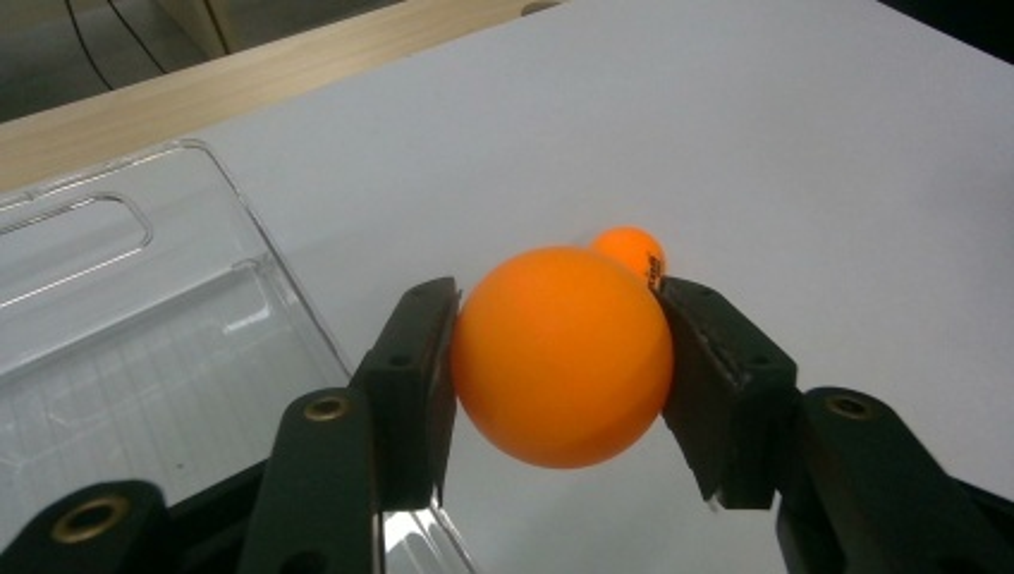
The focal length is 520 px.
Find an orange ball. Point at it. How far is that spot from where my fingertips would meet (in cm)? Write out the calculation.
Where the fingertips would meet: at (551, 321), depth ≈ 11.4 cm
Orange ball: at (625, 245), depth ≈ 23.8 cm
Ahead = object depth - fingertip depth = 23.8 - 11.4 = 12.4 cm
Right of the fingertips ≈ 4.4 cm
Down from the fingertips ≈ -2.7 cm
Straight-line distance = √(ahead² + right² + down²) = √(12.4² + 4.4² + (-2.7)²) = 13.4 cm
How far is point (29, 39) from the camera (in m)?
1.414
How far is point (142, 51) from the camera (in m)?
1.303
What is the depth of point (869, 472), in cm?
5.2
